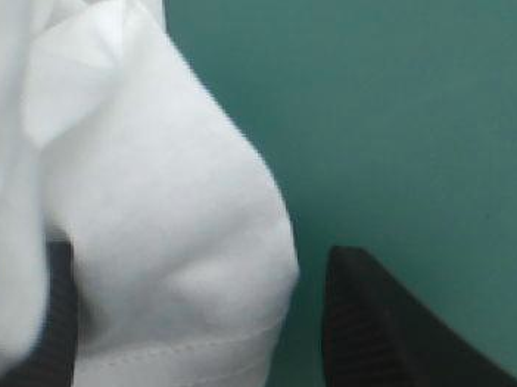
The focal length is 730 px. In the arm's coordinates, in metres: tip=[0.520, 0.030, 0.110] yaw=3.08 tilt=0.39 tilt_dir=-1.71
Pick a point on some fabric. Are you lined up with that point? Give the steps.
Fabric: pixel (33, 124)
Spot straight below the gripper: (201, 297)
Error right in the image ≈ -0.026 m
Error up in the image ≈ 0.028 m
Image right, in the arm's axes = (cos(yaw), sin(yaw)) = (cos(3.08), sin(3.08)) = (-0.998, 0.062)
Image up, in the arm's axes = (-sin(yaw), cos(yaw)) = (-0.062, -0.998)
Move = error right × image right + error up × image up = -0.026 × (-0.998, 0.062) + 0.028 × (-0.062, -0.998) = (0.024, -0.030) m
Goal = tip + move = (0.520, 0.030) + (0.024, -0.030) = (0.544, 0.000) m
Length of the move = √(0.024² + (-0.030)²) = 0.038 m
Lined up (within 0.02 m)? 0.038 ≥ 0.02, so no
